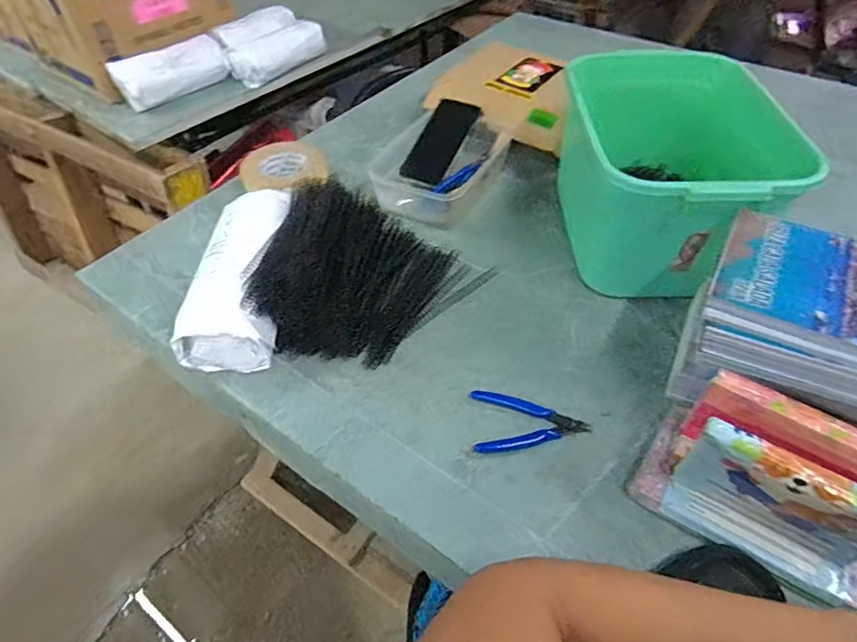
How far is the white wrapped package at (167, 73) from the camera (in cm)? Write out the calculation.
Opposite edges: (118, 89), (223, 50)
True size ≈ 26.5 cm
Size in the image = √((223 − 118)² + (89 − 50)²) = 112 px
Focal length ≈ 530 px
Distance from the camera = focal length × true size / size in the image = 530 × 26.5 / 112 = 125.4 cm
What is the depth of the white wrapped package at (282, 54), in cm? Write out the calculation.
Opposite edges: (231, 74), (322, 29)
True size ≈ 26.1 cm
Size in the image = √((322 − 231)² + (74 − 29)²) = 102 px
Distance from the camera = focal length × true size / size in the image = 530 × 26.1 / 102 = 135.6 cm
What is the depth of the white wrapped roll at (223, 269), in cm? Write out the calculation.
Opposite edges: (245, 192), (227, 371)
True size ≈ 22.2 cm
Size in the image = √((245 − 227)² + (371 − 192)²) = 180 px
Distance from the camera = focal length × true size / size in the image = 530 × 22.2 / 180 = 65.4 cm
